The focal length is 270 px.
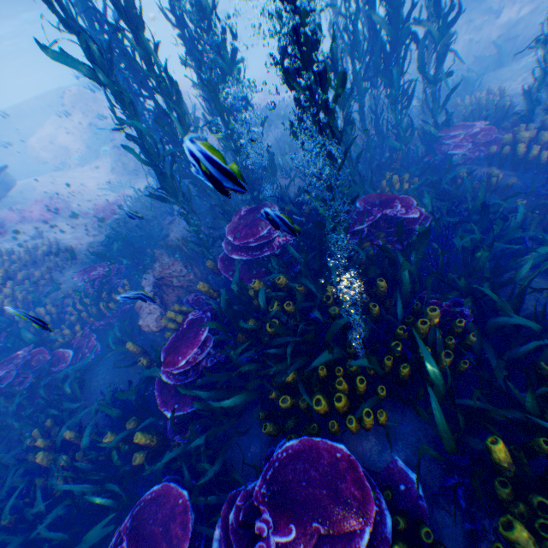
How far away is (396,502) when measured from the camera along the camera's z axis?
271 cm

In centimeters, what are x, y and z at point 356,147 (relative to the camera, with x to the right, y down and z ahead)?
(224, -342, 743)

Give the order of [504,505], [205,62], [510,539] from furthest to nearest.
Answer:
[205,62], [504,505], [510,539]

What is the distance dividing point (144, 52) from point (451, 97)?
454 inches

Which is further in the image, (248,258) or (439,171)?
(439,171)

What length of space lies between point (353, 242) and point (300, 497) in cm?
352

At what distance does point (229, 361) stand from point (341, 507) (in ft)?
8.53

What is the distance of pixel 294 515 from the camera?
2.37 m

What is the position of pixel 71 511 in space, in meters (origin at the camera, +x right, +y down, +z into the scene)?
(-2.89, 3.39, 3.91)

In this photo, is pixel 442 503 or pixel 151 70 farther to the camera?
pixel 151 70

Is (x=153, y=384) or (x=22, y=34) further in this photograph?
(x=22, y=34)

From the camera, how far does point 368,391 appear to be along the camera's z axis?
135 inches

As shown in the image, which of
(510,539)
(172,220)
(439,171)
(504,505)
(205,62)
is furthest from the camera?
(172,220)

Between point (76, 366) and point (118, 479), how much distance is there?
313 cm

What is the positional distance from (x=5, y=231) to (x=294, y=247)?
1336 cm

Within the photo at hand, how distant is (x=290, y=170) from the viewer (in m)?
9.43

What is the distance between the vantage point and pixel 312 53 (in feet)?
8.82

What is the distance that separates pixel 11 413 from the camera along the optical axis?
5.36 m

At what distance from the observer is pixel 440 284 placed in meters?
4.31

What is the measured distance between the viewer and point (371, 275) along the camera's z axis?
146 inches

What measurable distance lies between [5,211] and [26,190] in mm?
2747

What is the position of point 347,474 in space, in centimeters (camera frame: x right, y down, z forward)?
(66, 181, 248)

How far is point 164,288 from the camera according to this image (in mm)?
6797
